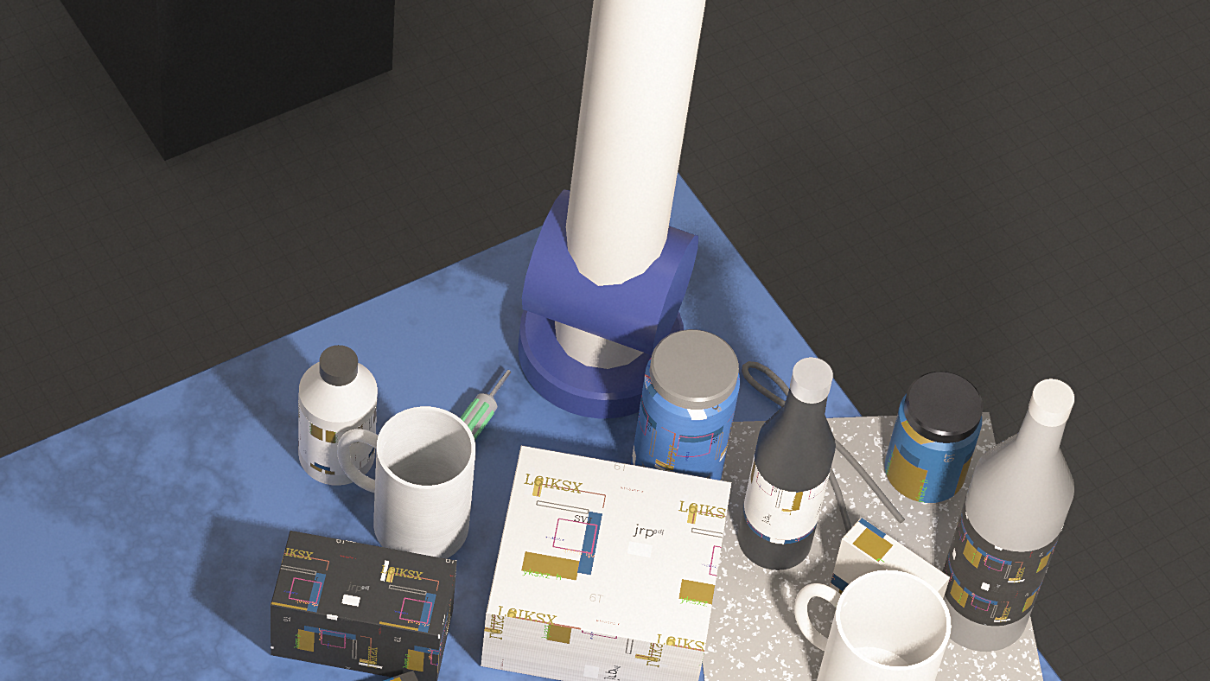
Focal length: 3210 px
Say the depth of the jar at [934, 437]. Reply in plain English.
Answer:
Close to 8.3 ft.
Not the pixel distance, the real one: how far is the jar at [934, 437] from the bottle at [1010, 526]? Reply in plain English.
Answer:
Just about 0.5 ft.
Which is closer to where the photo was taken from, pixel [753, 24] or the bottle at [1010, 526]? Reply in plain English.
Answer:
The bottle at [1010, 526] sits closer.
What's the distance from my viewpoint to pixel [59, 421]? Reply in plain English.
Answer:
The depth is 11.3 ft.
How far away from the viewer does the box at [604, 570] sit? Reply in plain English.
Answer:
Roughly 8.0 ft from the viewpoint.
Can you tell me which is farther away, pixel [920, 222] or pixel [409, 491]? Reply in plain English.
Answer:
I'd go with pixel [920, 222].
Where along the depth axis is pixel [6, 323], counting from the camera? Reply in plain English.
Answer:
About 11.6 ft from the camera.
